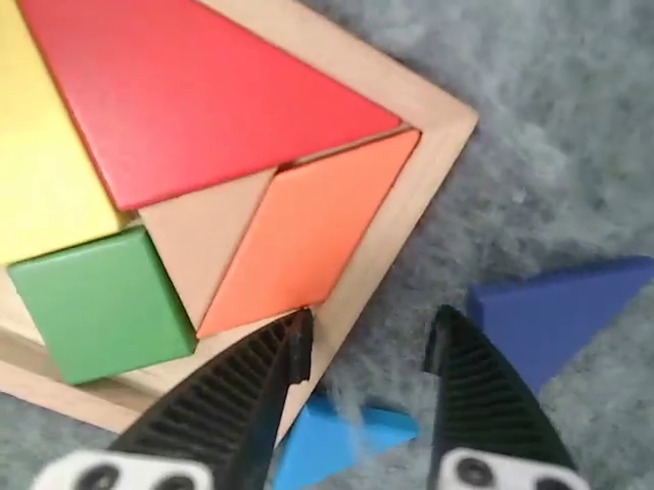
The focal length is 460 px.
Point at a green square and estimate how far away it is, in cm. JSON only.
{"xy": [97, 301], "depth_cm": 12.0}
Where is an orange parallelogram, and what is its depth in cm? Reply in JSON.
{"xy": [316, 229], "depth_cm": 11.4}
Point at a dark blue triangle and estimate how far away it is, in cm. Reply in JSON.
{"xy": [552, 311], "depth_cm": 11.9}
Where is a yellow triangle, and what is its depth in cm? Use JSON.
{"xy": [42, 184], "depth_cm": 11.1}
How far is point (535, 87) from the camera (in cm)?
10.8
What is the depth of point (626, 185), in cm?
11.6
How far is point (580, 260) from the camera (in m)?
0.123
